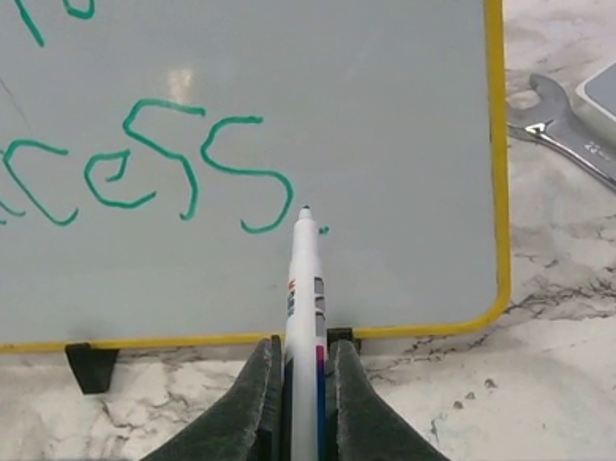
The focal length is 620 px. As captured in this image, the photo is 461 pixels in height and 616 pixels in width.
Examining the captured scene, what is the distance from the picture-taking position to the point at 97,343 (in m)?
0.334

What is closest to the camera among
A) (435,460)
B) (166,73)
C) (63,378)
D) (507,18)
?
(435,460)

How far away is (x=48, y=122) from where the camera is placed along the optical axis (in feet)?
0.852

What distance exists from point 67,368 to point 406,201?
0.230 m

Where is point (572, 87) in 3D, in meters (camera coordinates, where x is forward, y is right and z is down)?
(0.374, 0.161, -0.087)

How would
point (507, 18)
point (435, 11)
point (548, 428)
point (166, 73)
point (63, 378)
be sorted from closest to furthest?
point (435, 11) → point (166, 73) → point (548, 428) → point (63, 378) → point (507, 18)

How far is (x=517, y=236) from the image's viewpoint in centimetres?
33.1

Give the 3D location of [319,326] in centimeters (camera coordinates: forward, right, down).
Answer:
(15.2, 0.3, 2.4)

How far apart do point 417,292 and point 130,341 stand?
15.6 cm

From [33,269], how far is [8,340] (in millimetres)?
60

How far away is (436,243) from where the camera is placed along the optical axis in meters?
0.263

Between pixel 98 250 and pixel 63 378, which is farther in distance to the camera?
pixel 63 378

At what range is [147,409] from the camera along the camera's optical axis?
0.334 meters

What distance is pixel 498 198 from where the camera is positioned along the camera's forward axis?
0.804 feet

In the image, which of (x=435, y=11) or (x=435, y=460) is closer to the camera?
(x=435, y=460)

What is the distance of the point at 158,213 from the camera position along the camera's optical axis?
27.9cm

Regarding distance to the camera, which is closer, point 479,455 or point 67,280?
point 479,455

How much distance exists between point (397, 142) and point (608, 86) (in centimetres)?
17.5

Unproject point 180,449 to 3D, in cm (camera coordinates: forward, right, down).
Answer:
(8.5, -1.8, 3.1)

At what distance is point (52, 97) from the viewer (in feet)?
0.827

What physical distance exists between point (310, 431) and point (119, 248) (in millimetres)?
207

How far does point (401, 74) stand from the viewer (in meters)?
0.222

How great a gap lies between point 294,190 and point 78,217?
4.08 inches
